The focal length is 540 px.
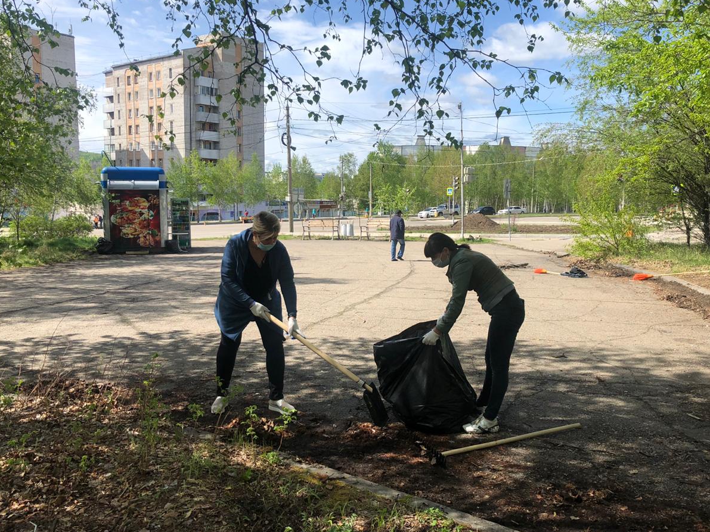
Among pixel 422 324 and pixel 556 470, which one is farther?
pixel 422 324

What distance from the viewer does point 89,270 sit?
47.4ft

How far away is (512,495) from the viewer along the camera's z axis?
3062 millimetres

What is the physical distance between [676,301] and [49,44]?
1000 cm

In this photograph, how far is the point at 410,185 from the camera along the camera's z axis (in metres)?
71.8

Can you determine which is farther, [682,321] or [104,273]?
[104,273]

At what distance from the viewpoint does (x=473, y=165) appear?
7846 centimetres

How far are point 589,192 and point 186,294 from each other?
1282 centimetres

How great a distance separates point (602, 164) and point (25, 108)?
54.7 feet

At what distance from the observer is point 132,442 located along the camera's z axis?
3374 mm

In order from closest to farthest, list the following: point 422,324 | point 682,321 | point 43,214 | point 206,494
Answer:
point 206,494 → point 422,324 → point 682,321 → point 43,214

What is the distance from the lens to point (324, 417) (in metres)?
4.24

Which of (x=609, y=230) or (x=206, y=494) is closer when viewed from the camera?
(x=206, y=494)

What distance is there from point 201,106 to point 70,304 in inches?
2627

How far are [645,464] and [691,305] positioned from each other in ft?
22.1

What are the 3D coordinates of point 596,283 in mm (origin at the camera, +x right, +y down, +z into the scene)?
(5307, 378, 11841)

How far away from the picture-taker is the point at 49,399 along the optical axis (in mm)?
4137

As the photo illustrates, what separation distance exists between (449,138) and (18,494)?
3966mm

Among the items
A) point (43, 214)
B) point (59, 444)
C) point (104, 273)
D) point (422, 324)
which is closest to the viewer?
point (59, 444)

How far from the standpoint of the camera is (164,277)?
505 inches

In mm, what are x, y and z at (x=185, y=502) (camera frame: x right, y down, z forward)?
(-879, 1224, 2814)

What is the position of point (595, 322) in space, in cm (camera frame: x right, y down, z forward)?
(347, 81, 778)

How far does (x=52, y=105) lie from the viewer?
23.1ft
